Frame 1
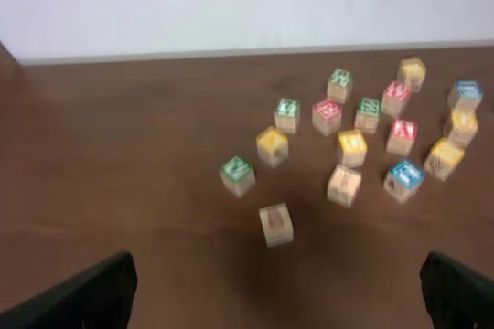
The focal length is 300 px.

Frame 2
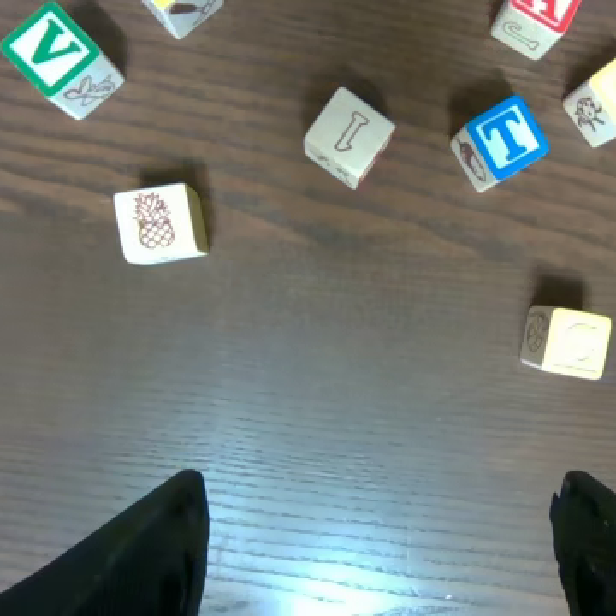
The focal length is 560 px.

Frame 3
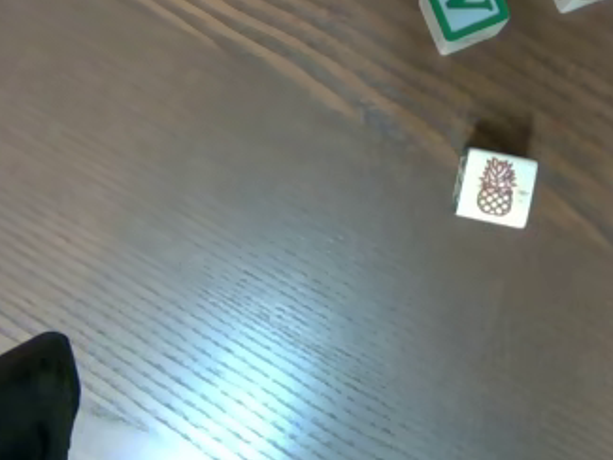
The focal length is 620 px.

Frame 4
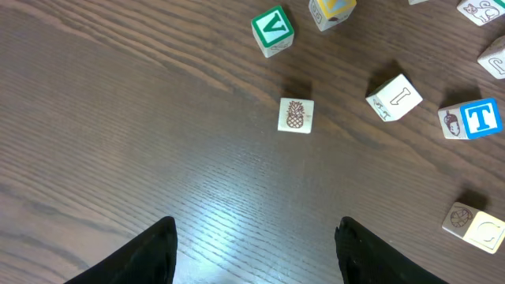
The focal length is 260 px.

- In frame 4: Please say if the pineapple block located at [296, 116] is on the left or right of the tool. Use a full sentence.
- To center on the pineapple block located at [296, 116], the arm must translate right.
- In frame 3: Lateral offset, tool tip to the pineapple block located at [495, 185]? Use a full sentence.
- The left/right gap between the gripper fingers and the pineapple block located at [495, 185] measures 0.056 m right.
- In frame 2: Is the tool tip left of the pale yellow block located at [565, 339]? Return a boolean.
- true
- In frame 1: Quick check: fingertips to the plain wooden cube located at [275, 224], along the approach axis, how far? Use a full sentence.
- The gripper's remaining advance to be level with the plain wooden cube located at [275, 224] is 0.183 m.
